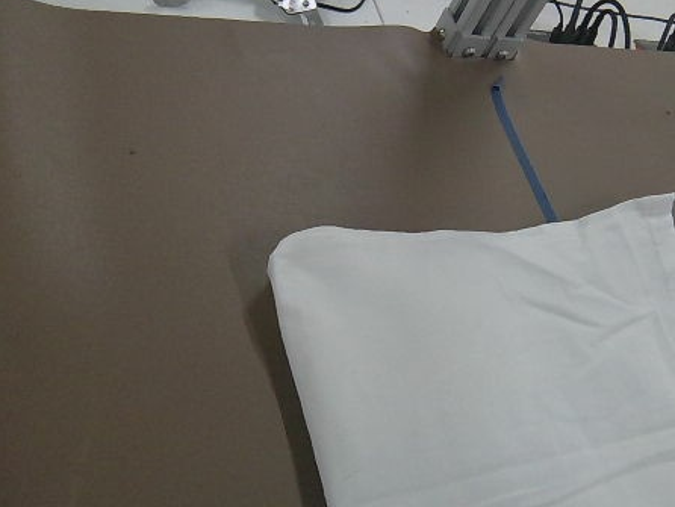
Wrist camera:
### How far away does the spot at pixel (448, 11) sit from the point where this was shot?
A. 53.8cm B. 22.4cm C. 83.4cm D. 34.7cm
A.

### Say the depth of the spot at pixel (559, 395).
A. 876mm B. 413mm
B.

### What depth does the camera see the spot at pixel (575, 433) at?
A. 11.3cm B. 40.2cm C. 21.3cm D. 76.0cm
B.

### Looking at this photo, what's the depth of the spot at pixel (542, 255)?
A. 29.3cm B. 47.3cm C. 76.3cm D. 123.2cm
B.

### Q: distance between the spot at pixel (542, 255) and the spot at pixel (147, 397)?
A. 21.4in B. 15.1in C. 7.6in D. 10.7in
D.

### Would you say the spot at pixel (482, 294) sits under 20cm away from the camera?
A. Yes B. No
B.

